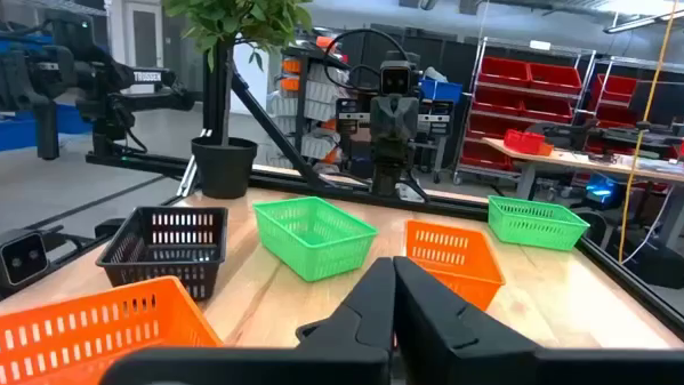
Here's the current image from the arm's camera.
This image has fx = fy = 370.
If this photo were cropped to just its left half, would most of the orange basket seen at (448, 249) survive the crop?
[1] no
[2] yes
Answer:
1
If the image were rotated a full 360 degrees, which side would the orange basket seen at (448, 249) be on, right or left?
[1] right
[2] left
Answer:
1
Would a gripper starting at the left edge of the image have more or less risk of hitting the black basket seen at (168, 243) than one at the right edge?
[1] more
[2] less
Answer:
1
